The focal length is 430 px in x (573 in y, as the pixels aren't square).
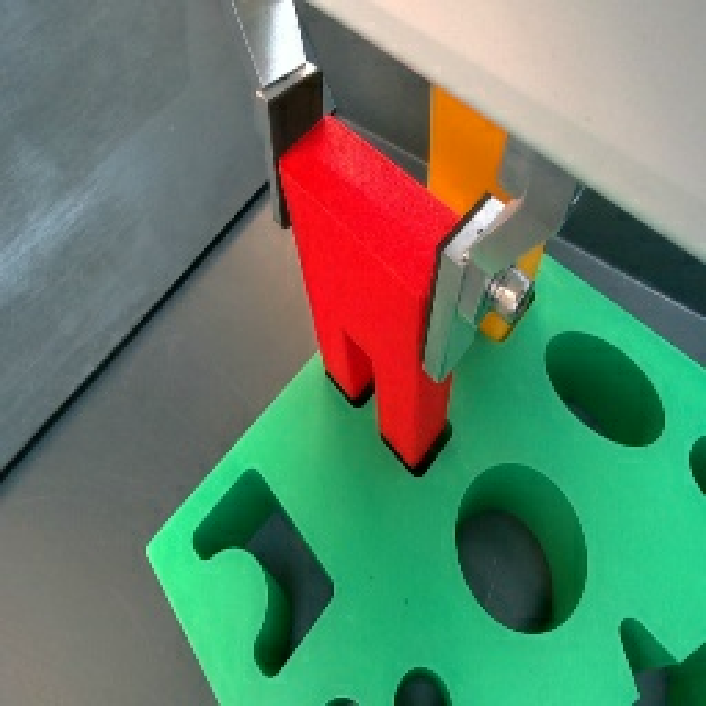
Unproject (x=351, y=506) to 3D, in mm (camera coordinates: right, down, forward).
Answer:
(3, 52, 195)

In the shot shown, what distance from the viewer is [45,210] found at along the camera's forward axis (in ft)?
0.955

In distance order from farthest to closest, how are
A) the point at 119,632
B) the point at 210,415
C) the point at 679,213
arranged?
the point at 210,415 > the point at 119,632 > the point at 679,213

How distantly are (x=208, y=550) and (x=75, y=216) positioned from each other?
0.686ft

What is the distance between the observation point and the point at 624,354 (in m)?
0.210

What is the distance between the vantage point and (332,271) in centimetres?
15.1

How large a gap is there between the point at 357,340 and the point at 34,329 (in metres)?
0.245

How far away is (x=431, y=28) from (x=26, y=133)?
12.65 inches

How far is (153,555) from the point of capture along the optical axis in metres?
0.196

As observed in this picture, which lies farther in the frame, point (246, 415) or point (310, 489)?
point (246, 415)

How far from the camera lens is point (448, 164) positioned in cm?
18.1

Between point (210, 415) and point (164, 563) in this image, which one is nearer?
point (164, 563)

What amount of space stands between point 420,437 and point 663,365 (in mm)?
125

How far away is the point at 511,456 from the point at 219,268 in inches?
9.31

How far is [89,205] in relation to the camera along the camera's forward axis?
0.303 metres

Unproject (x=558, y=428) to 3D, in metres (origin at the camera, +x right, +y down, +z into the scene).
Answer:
(0.099, 0.026, 0.198)

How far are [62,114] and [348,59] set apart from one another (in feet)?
0.726

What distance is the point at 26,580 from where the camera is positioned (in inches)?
9.84

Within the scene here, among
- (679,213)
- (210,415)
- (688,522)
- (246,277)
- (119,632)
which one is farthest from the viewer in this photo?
(246,277)

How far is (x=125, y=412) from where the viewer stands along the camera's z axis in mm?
290

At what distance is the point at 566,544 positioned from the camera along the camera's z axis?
0.194 metres

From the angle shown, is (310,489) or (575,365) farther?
(575,365)

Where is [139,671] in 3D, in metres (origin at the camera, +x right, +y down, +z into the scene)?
(-0.108, 0.125, 0.223)
